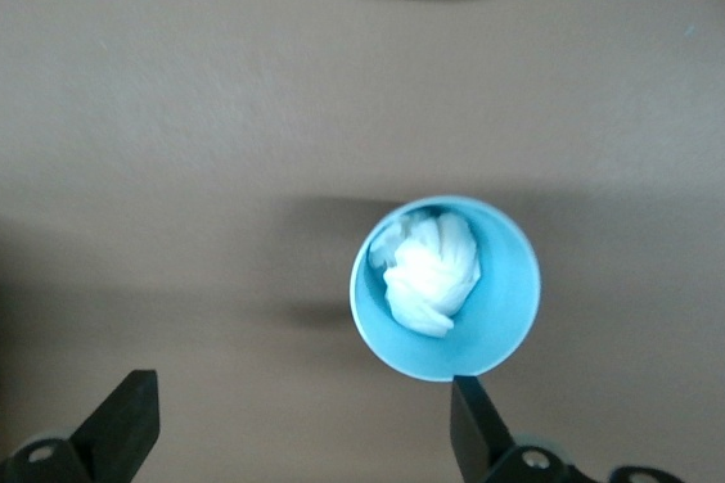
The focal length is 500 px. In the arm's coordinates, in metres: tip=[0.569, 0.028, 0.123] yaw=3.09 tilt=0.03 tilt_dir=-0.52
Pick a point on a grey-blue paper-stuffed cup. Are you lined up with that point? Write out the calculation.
Grey-blue paper-stuffed cup: pixel (494, 320)
Going straight down, the gripper lands at: (324, 304)
Error right in the picture: about 0.083 m
Error up in the picture: about 0.006 m (measured in the arm's xy plane; from this camera angle, the point appears below the landing spot)
Picture right, in the arm's axes = (cos(yaw), sin(yaw)) = (cos(3.09), sin(3.09)) = (-0.999, 0.052)
Picture up, in the arm's axes = (-sin(yaw), cos(yaw)) = (-0.052, -0.999)
Move = error right * picture right + error up * picture up = 0.083 * (-0.999, 0.052) + 0.006 * (-0.052, -0.999) = (-0.083, -0.002) m
Target = tip + move = (0.569, 0.028) + (-0.083, -0.002) = (0.486, 0.026) m
Length of the move = sqrt((-0.083)^2 + (-0.002)^2) = 0.083 m
Lined up (within 0.02 m)? 0.083 >= 0.02, so no
